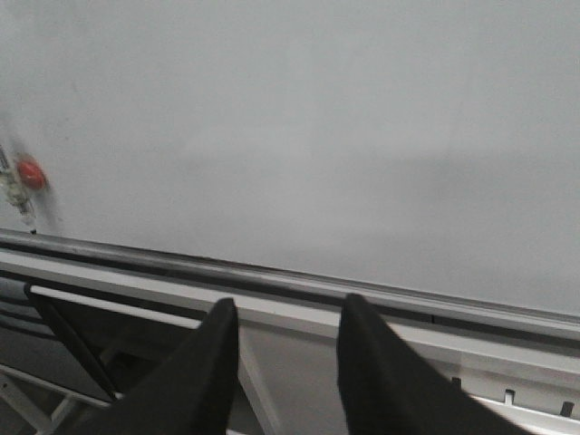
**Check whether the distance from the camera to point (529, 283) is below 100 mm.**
nope

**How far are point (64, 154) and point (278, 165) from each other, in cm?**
~19.5 cm

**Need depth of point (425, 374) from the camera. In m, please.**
~0.077 m

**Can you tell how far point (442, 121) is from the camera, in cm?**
~22.7 cm

